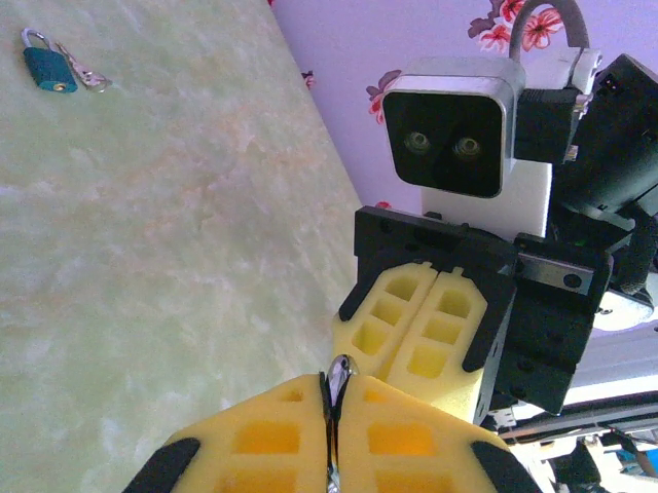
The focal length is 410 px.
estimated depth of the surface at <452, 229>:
163 mm
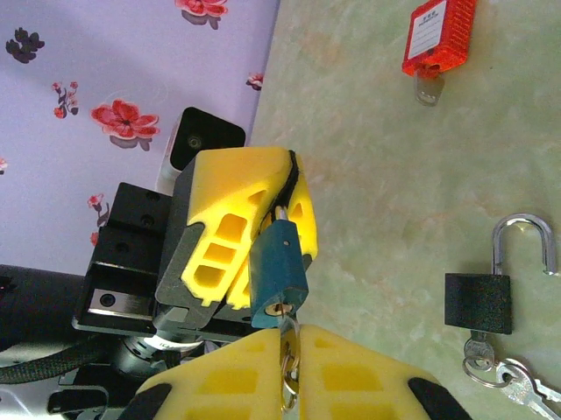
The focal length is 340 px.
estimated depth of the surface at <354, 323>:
272 mm
